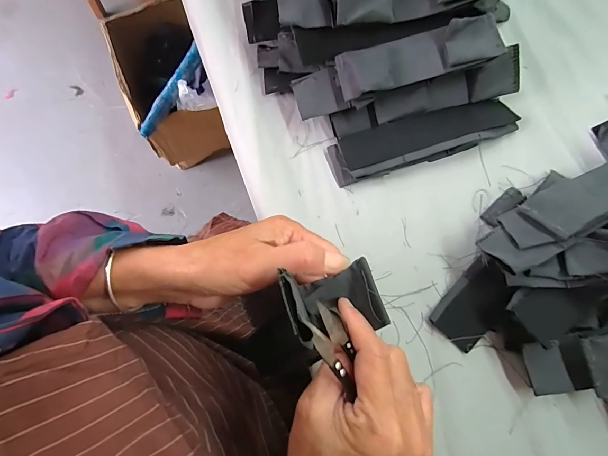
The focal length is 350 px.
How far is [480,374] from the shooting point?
306mm

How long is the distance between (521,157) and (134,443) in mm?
408

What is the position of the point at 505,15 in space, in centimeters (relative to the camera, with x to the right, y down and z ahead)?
(23.5, -24.9, 40.5)

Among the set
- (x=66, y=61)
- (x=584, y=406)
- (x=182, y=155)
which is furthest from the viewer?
(x=66, y=61)

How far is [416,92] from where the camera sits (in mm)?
349

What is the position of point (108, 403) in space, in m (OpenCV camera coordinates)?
(-0.110, 0.099, 0.195)

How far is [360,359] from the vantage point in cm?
19.5

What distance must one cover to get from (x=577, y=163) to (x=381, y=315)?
0.30 m

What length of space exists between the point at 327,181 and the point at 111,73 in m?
1.23

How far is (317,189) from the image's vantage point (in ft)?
1.17

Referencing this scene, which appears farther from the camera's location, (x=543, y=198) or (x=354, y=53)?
(x=354, y=53)

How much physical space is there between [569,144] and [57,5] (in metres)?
1.76

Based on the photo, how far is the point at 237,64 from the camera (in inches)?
15.66

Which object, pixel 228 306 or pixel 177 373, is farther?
pixel 228 306

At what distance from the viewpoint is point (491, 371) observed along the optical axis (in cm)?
30.7

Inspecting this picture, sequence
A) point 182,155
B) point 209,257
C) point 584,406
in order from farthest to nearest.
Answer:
point 182,155 → point 584,406 → point 209,257

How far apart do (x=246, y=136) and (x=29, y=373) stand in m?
0.28

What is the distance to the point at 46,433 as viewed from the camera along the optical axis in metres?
0.17

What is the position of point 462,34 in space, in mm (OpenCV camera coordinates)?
(148, -181, 325)

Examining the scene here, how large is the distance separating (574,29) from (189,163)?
99.8cm

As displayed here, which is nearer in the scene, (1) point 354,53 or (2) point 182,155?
(1) point 354,53

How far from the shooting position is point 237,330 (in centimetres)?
38.4

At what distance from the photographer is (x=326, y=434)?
186 millimetres
